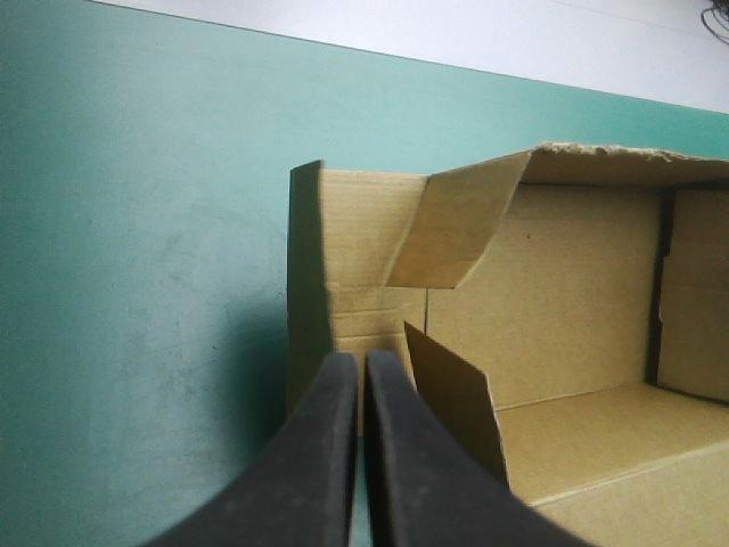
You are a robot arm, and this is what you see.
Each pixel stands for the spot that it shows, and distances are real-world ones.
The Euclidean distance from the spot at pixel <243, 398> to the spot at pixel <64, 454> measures 10.5 cm.
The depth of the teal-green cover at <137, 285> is 38.8 cm.
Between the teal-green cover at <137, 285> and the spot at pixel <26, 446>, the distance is 11.5 cm.
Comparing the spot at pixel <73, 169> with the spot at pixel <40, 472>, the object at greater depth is the spot at pixel <73, 169>.
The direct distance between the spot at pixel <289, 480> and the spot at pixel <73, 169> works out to 40.9 cm.
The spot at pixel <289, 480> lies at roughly 7.2 cm from the camera.
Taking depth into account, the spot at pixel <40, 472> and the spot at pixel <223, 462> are 9.9 cm apart.
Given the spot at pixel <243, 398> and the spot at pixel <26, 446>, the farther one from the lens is the spot at pixel <243, 398>.
